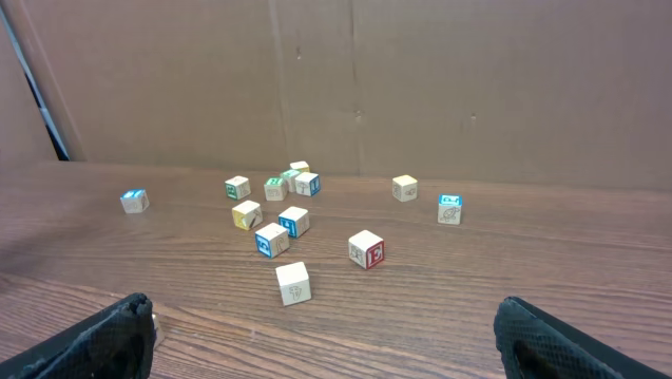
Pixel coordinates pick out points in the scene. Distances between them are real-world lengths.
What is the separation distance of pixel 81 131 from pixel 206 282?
29.73 inches

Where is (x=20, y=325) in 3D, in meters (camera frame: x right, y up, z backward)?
(-0.336, -0.145, -0.359)

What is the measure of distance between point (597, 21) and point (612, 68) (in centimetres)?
6.8

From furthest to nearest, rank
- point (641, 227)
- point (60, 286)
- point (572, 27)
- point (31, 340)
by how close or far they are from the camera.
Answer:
point (572, 27), point (641, 227), point (60, 286), point (31, 340)

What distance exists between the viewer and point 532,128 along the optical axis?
0.540 m

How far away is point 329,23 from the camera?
0.559m

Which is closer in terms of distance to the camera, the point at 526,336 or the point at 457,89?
the point at 526,336

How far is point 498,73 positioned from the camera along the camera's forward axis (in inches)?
20.50

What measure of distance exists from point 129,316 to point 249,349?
259mm

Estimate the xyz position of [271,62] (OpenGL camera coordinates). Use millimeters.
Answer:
(-117, 230, -619)

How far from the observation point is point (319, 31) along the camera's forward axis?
56.9cm

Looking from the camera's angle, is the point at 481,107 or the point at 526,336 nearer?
the point at 526,336

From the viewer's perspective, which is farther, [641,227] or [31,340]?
[641,227]

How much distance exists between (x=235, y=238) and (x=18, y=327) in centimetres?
24.5

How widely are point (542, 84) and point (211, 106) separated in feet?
1.973

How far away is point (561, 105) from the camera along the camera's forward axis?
0.514 metres

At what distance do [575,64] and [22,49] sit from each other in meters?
1.169

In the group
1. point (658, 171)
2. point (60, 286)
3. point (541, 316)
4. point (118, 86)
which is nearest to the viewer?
point (541, 316)

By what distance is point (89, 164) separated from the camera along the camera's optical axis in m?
0.854

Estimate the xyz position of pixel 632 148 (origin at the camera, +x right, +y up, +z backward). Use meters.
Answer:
(0.443, 0.061, -0.510)

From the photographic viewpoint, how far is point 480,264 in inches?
15.70

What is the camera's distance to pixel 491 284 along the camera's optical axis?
367 millimetres

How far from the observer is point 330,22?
0.558 metres
